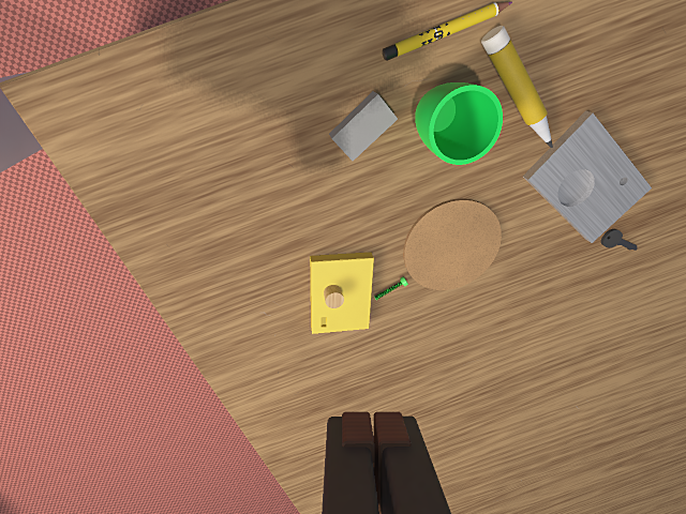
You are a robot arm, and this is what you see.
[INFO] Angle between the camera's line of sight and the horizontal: 59°
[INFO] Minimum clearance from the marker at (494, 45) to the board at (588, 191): 6 millimetres
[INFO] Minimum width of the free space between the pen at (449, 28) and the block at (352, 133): 23 millimetres
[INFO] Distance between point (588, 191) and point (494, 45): 177 millimetres
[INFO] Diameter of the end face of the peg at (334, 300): 17 millimetres
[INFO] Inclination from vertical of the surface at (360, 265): 89°
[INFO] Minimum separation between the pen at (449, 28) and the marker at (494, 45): 7 millimetres
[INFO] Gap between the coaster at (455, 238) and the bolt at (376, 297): 6 millimetres
